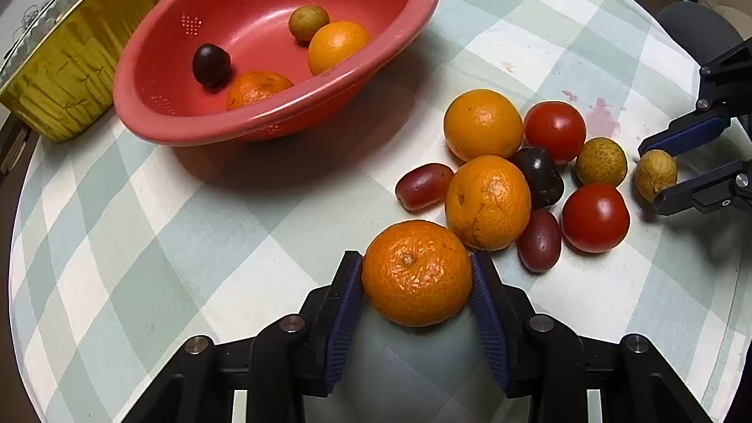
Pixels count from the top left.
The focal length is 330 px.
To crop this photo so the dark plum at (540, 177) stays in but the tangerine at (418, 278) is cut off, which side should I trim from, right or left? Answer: Left.
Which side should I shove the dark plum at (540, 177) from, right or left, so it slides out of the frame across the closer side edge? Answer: Left.
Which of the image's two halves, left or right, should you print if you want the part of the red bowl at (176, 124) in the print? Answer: Left.
